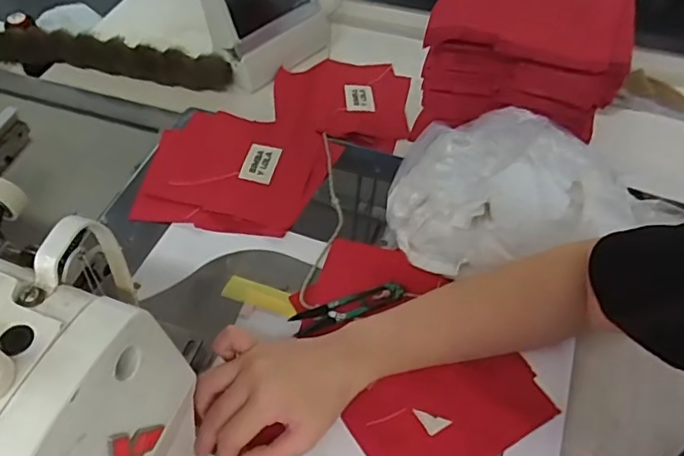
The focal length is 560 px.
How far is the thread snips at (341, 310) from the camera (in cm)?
49.5
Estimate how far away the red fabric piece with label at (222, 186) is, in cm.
61.0
